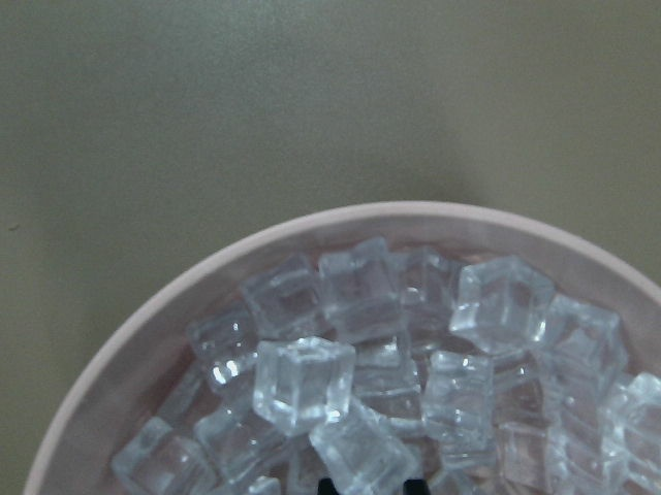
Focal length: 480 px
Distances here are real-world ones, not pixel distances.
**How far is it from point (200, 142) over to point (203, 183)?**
18 millimetres

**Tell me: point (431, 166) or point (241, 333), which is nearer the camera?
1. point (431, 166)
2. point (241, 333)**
2.

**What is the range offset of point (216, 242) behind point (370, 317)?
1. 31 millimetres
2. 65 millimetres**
2.

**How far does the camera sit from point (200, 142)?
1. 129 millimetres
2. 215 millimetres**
2.

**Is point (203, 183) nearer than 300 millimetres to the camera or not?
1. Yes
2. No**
1.

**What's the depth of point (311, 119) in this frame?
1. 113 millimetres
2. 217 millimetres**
2.

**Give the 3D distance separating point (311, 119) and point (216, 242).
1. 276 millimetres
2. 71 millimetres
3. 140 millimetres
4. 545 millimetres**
2.

